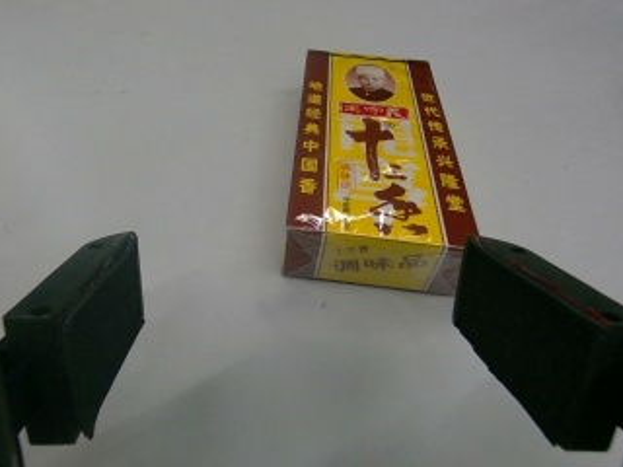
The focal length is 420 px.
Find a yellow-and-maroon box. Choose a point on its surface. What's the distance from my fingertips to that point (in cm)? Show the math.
Where the fingertips would meet: pixel (293, 261), depth ≈ 11.4 cm
Yellow-and-maroon box: pixel (382, 226), depth ≈ 12.7 cm
Forward = object depth − fingertip depth = 12.7 − 11.4 = 1.3 cm
Right of the fingertips ≈ 2.8 cm
Down from the fingertips ≈ -1.0 cm
Straight-line distance = √(forward² + right² + down²) = √(1.3² + 2.8² + (-1.0)²) = 3.2 cm
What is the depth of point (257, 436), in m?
0.110
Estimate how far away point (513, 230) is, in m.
0.161
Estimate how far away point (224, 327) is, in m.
0.130
